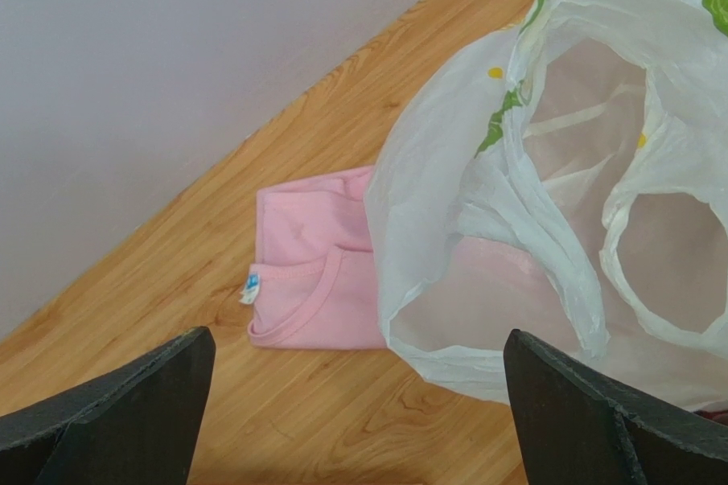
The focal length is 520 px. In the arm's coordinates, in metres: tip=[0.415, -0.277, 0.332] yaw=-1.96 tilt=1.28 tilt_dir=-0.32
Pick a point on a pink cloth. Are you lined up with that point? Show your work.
Pink cloth: at (316, 274)
Going straight down, the gripper lands at: (442, 445)
Error right in the picture: about -0.108 m
Error up in the picture: about 0.151 m
Picture right, in the arm's axes = (cos(yaw), sin(yaw)) = (cos(-1.96), sin(-1.96)) = (-0.379, -0.925)
Picture up, in the arm's axes = (-sin(yaw), cos(yaw)) = (0.925, -0.379)
Move = error right * picture right + error up * picture up = -0.108 * (-0.379, -0.925) + 0.151 * (0.925, -0.379) = (0.181, 0.043) m
Target = tip + move = (0.415, -0.277) + (0.181, 0.043) = (0.596, -0.234) m
Distance to move = sqrt(0.181^2 + 0.043^2) = 0.186 m
Lined up (within 0.02 m)? 0.186 >= 0.02, so no
